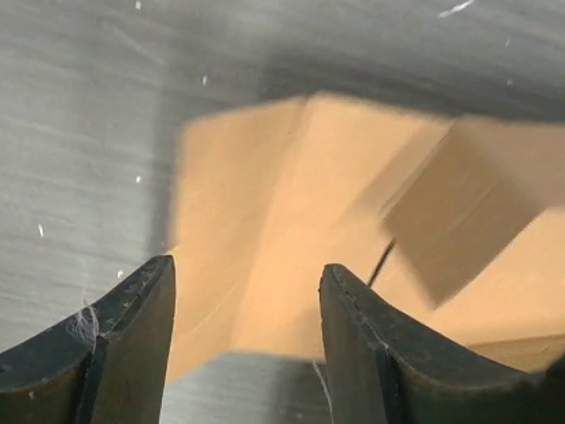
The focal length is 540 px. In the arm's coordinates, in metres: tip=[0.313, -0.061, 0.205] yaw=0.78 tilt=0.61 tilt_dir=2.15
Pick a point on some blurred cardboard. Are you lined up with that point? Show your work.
Blurred cardboard: at (277, 228)
Going straight down, the gripper lands at: (202, 142)
Offset right in the picture ≈ 0.046 m
Offset up in the picture ≈ -0.053 m
Picture right, in the arm's axes = (cos(yaw), sin(yaw)) = (cos(0.78), sin(0.78)) = (0.711, 0.703)
Picture up, in the arm's axes = (-sin(yaw), cos(yaw)) = (-0.703, 0.711)
Move = offset right · picture right + offset up · picture up = 0.046 · (0.711, 0.703) + (-0.053) · (-0.703, 0.711) = (0.070, -0.005) m
Target = tip + move = (0.313, -0.061) + (0.070, -0.005) = (0.383, -0.066) m
Length of the move = √(0.070² + (-0.005)²) = 0.070 m
Lined up (within 0.02 m)? 0.070 ≥ 0.02, so no
